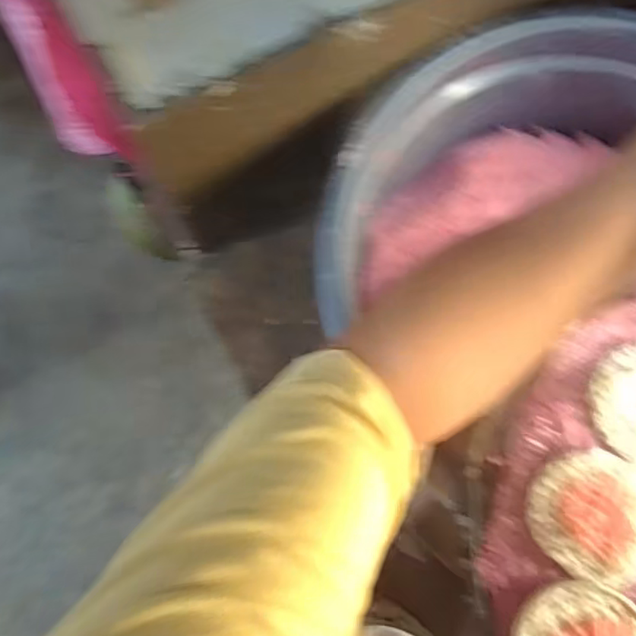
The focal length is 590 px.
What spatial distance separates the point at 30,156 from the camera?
4.885 feet

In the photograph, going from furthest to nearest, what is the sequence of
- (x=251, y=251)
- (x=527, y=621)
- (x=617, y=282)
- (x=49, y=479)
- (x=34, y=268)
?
(x=34, y=268) → (x=49, y=479) → (x=251, y=251) → (x=527, y=621) → (x=617, y=282)

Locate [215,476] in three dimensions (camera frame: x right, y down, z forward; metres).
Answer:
(-0.040, 0.063, 0.234)

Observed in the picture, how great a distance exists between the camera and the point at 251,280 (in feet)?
1.918

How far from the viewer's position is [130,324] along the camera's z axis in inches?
53.73

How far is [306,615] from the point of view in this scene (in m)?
0.194

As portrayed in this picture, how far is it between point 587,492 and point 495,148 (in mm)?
343

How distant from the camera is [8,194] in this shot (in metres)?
1.466

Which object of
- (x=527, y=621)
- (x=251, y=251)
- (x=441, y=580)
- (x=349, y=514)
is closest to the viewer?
(x=349, y=514)

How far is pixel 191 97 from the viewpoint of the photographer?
14.91 inches

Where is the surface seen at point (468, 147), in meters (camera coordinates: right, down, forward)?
(0.149, -0.167, 0.582)

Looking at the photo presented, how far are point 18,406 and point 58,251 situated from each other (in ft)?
1.258

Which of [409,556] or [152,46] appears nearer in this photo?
[152,46]

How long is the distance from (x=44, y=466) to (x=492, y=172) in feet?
3.772

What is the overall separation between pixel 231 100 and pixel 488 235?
0.202 metres

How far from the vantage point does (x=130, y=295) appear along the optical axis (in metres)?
1.361

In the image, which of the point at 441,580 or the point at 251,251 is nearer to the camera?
the point at 441,580

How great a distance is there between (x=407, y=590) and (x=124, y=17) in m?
0.457

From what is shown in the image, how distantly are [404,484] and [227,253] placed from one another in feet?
1.196

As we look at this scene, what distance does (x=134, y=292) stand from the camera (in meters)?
1.364

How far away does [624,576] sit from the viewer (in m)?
0.355

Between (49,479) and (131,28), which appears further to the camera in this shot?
(49,479)

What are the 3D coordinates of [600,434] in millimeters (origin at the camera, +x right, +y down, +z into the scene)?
(186, 77, 381)
